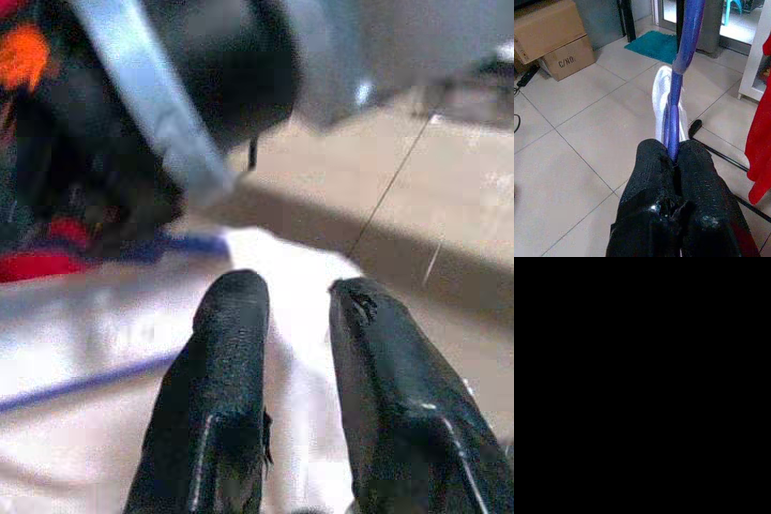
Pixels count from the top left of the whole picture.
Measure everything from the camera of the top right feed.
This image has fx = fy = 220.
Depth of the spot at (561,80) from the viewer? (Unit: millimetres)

1408 millimetres

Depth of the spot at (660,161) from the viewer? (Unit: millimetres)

76 millimetres

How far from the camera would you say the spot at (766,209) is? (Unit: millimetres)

742 millimetres

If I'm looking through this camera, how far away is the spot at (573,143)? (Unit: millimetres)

1049 millimetres

